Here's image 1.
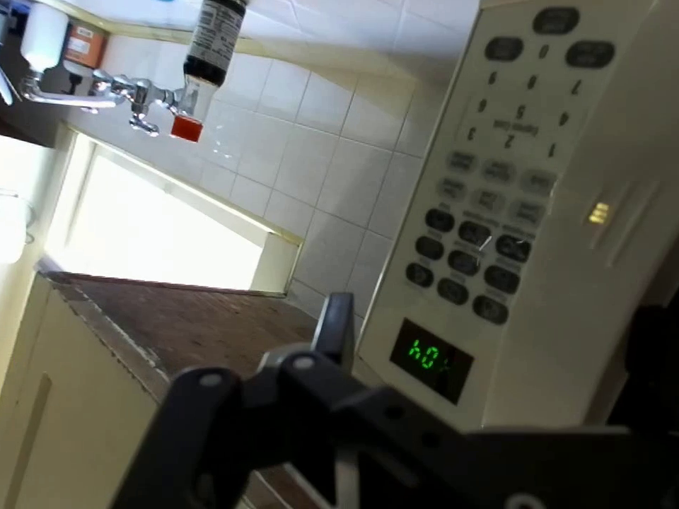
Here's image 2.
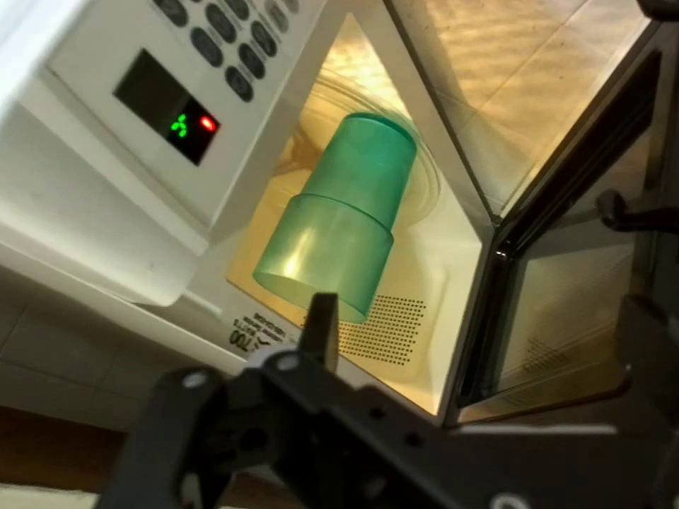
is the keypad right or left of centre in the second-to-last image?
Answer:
Right.
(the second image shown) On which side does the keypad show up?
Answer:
Left.
